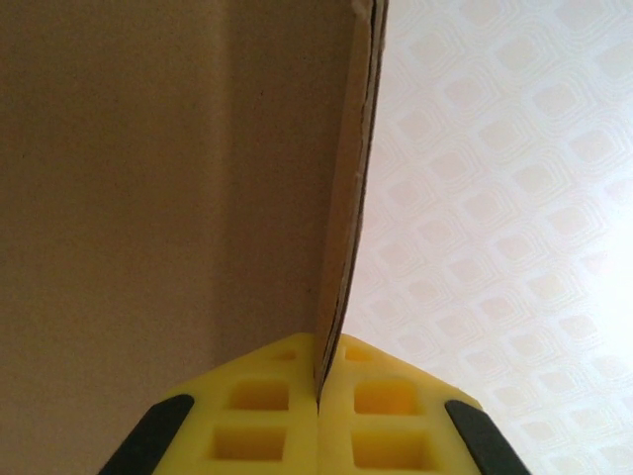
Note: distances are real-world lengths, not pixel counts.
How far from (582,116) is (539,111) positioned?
3.1 centimetres

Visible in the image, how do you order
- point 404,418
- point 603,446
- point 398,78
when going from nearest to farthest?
point 404,418 < point 398,78 < point 603,446

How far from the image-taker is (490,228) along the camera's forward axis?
357 millimetres

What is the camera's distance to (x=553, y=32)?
29.9 centimetres

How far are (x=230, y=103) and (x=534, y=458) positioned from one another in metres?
0.48

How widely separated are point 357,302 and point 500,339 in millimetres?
149

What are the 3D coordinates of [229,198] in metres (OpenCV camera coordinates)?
(-0.031, -0.014, 0.140)

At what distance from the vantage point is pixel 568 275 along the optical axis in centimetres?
34.6

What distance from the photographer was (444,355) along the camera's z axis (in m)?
0.41

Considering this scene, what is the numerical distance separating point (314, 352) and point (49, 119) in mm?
133

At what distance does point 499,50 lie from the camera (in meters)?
0.31

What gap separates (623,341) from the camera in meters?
0.35

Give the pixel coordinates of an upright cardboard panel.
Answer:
(346,198)

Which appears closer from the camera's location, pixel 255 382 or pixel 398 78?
pixel 255 382

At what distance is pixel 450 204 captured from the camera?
362mm

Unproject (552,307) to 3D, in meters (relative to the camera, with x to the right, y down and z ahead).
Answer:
(0.222, 0.067, 0.359)

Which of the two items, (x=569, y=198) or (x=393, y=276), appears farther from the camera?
(x=393, y=276)

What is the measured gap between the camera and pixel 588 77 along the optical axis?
0.984 feet
